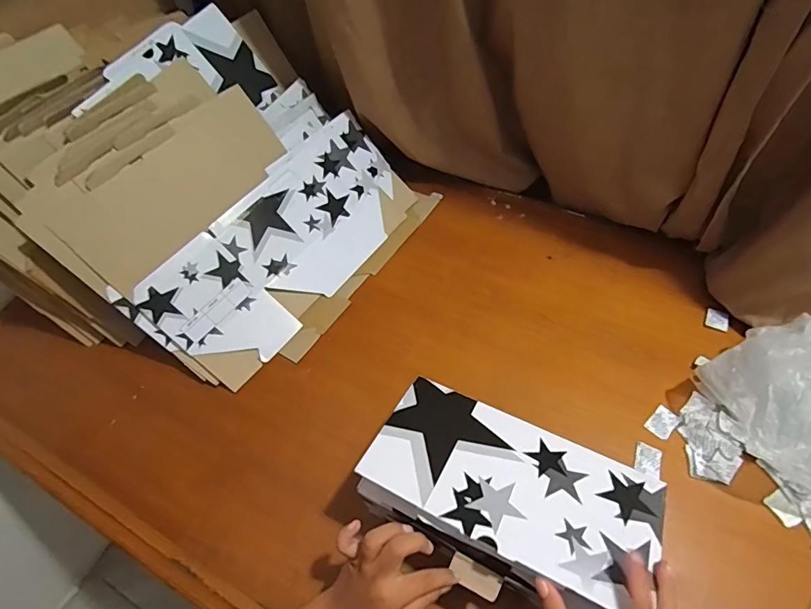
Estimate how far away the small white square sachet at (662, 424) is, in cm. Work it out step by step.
Opposite edges: (670, 410), (652, 434)
Real span ≈ 3.9 cm
Apparent span = √((670 - 652)² + (434 - 410)²) = 30 px
Focal length ≈ 460 px
Distance = focal length · real span / apparent span = 460 · 3.9 / 30 = 59.8 cm
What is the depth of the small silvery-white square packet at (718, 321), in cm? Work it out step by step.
Opposite edges: (705, 316), (729, 324)
Real span ≈ 3.8 cm
Apparent span = √((729 - 705)² + (324 - 316)²) = 25 px
Distance = focal length · real span / apparent span = 460 · 3.8 / 25 = 69.9 cm
